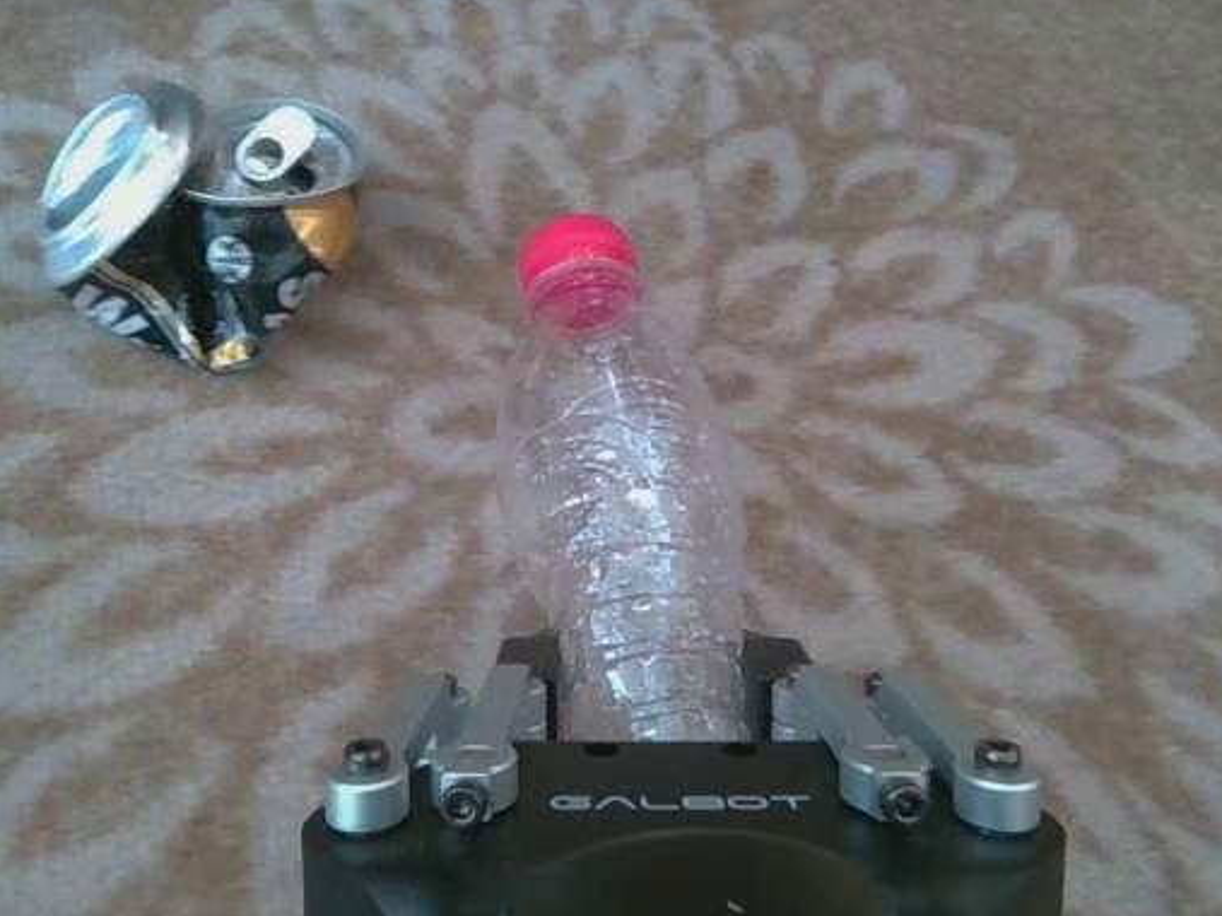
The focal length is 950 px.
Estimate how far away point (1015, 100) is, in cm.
40.9
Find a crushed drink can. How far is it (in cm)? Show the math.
Pixel: (203, 218)
Edge pixels: (40, 205), (351, 249)
Apparent span = √((351 − 40)² + (249 − 205)²) = 314 px
Actual span ≈ 8.5 cm
Depth = focal length × actual span / apparent span = 950 × 8.5 / 314 = 25.7 cm
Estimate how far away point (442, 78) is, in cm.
34.8
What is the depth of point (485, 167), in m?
0.327
